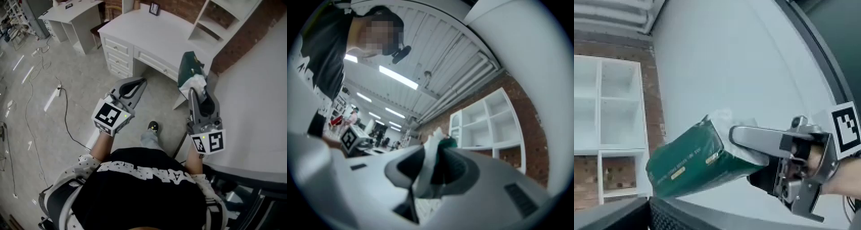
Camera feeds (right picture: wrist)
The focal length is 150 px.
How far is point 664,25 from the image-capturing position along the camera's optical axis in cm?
140.5

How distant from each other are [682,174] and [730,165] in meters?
0.067

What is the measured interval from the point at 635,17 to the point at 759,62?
1218 millimetres

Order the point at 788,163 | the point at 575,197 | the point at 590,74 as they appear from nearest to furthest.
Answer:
the point at 788,163
the point at 575,197
the point at 590,74

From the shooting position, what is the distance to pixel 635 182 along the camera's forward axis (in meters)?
0.971

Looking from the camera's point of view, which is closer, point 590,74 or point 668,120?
point 590,74

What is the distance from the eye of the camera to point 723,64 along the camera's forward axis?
35.89 inches

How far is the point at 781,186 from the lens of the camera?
243 mm

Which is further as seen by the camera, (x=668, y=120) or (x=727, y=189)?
(x=668, y=120)

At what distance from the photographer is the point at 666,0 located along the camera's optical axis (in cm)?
139.5

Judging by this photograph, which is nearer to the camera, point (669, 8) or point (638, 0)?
point (638, 0)

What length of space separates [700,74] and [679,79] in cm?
24.2

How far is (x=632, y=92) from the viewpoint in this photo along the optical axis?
1.031 metres

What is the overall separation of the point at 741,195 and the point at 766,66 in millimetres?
635

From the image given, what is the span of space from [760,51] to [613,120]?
1.021 meters

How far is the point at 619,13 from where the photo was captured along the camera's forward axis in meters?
1.074

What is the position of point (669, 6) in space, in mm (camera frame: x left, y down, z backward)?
(384, -1099, -1348)

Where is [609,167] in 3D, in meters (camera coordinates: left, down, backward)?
(0.732, 0.390, -0.861)

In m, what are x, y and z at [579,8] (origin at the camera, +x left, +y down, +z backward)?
(1.046, -0.977, -0.809)

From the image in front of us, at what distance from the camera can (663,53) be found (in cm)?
140.5

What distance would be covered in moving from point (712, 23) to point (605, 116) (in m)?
0.988

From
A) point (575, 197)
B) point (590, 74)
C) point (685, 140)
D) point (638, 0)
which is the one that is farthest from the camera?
point (638, 0)

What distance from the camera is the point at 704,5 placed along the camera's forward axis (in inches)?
39.88
